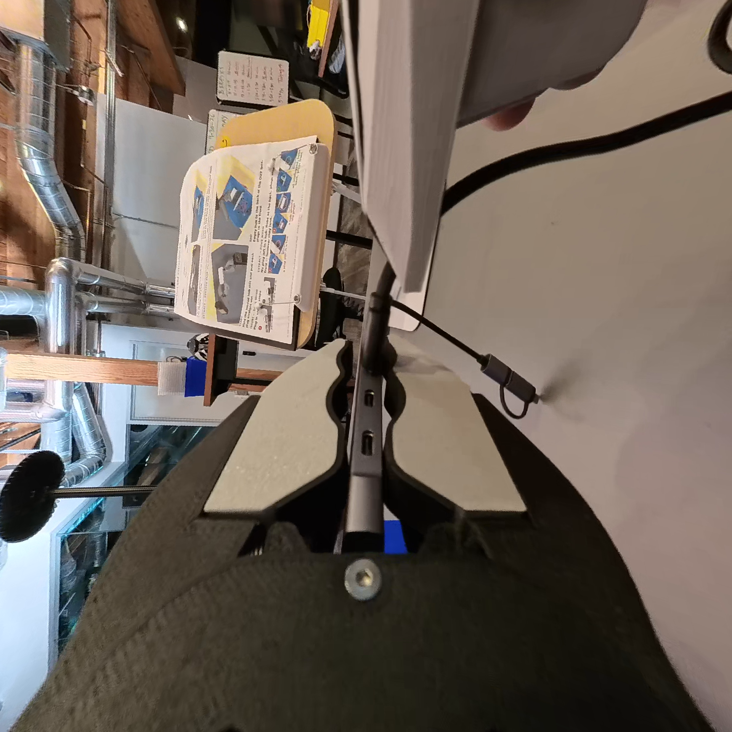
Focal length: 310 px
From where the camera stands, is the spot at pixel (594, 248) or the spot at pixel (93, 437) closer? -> the spot at pixel (594, 248)
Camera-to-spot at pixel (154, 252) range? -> ~13.2 feet
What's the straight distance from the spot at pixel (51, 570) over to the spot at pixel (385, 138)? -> ~13.0 feet
